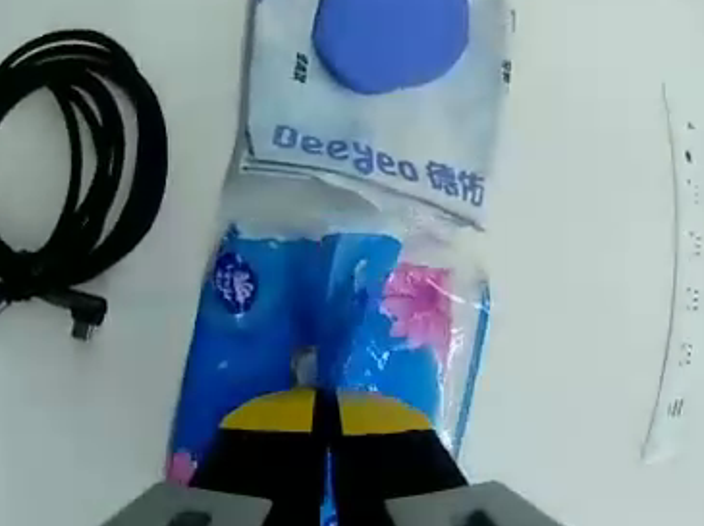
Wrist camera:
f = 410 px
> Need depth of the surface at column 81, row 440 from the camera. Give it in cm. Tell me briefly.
I'd estimate 13.2cm.
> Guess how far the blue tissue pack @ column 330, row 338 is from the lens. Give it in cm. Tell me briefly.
Somewhere near 11.8cm.
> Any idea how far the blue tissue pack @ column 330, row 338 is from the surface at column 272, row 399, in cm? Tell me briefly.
approx 2.6cm
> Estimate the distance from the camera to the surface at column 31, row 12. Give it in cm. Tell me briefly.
12.7cm, roughly.
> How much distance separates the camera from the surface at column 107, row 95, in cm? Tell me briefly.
The camera is 13.4cm from the surface at column 107, row 95.
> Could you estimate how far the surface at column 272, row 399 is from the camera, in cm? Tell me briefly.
Around 10.2cm.
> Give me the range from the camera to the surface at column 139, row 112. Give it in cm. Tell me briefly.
Around 13.7cm.
